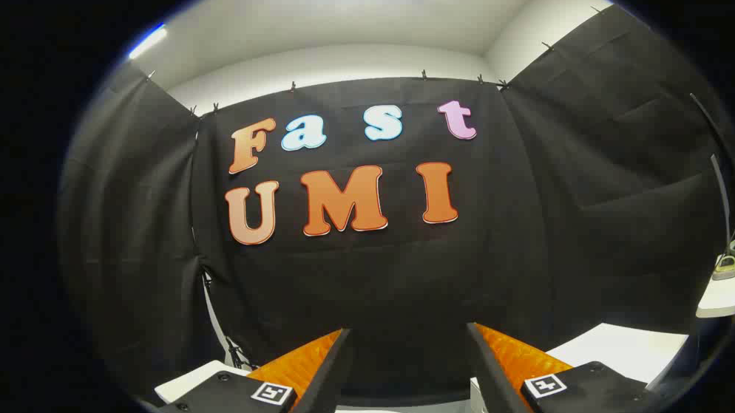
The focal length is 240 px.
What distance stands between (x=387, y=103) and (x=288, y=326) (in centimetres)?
154.2

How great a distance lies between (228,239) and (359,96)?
4.018ft

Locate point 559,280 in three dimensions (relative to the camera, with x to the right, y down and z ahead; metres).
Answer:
(0.963, 0.410, 0.888)

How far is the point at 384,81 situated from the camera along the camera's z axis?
1.392 meters

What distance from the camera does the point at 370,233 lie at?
1118 mm

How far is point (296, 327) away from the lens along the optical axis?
3.575 ft

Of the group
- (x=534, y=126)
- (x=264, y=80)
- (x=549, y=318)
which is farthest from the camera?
(x=264, y=80)

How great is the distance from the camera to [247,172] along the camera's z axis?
127.3 centimetres

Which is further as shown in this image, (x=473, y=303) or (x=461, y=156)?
(x=461, y=156)

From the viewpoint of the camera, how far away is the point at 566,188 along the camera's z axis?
899 mm

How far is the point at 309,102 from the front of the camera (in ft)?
4.508

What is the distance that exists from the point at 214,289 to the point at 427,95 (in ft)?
6.168

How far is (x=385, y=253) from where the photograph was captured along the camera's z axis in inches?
43.00

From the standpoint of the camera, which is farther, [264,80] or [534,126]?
[264,80]

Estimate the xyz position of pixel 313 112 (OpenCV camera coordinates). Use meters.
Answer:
(-0.344, -0.651, 1.344)

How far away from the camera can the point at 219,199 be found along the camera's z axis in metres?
1.289

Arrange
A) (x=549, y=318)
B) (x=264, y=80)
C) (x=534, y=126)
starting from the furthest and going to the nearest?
(x=264, y=80), (x=534, y=126), (x=549, y=318)

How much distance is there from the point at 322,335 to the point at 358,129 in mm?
1256

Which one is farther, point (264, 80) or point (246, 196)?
point (264, 80)

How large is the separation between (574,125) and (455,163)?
0.721m

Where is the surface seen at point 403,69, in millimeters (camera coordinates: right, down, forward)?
(200, -1126, 1452)

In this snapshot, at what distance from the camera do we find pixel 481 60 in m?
1.491

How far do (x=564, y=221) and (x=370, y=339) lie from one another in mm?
1193
